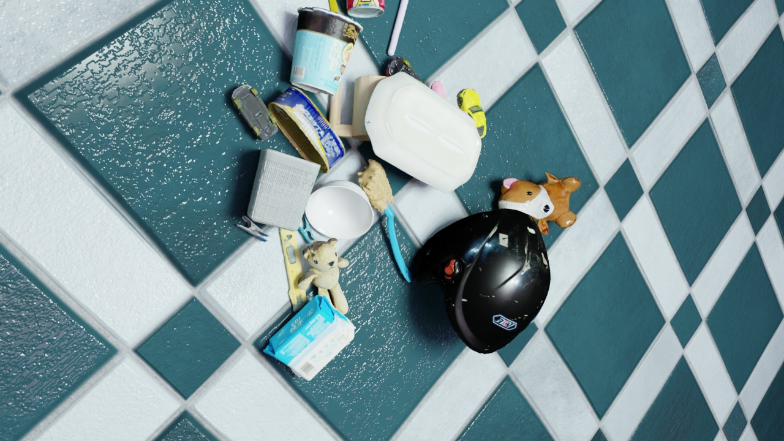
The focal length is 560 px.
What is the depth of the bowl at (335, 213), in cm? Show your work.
Edge pixels: (304, 210), (373, 211)
True span ≈ 12.0 cm
Span in pixels = √((373 - 304)² + (211 - 210)²) = 69 px
Depth = focal length × true span / span in pixels = 560 × 12.0 / 69 = 97.4 cm
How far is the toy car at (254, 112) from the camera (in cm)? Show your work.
Edge pixels: (238, 86), (270, 137)
True span ≈ 9.6 cm
Span in pixels = √((270 - 238)² + (137 - 86)²) = 60 px
Depth = focal length × true span / span in pixels = 560 × 9.6 / 60 = 89.6 cm
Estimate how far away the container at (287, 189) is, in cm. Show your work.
Edge pixels: (291, 155), (273, 226)
True span ≈ 11.7 cm
Span in pixels = √((291 - 273)² + (226 - 155)²) = 73 px
Depth = focal length × true span / span in pixels = 560 × 11.7 / 73 = 89.8 cm
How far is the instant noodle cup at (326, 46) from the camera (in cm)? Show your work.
Edge pixels: (334, 12), (307, 91)
True span ≈ 13.8 cm
Span in pixels = √((334 - 307)² + (91 - 12)²) = 83 px
Depth = focal length × true span / span in pixels = 560 × 13.8 / 83 = 93.1 cm
